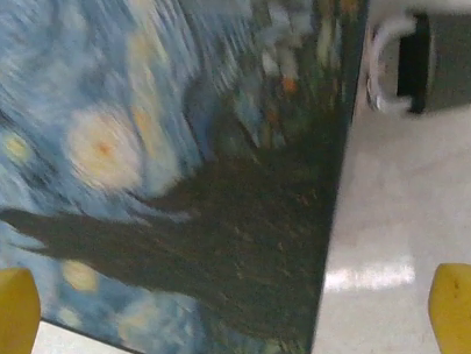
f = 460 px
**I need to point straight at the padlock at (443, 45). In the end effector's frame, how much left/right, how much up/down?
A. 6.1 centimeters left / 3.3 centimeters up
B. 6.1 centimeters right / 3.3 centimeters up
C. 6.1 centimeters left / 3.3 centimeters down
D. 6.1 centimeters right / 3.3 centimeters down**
B.

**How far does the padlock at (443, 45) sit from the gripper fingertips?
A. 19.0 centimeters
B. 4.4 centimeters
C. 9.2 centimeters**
C.

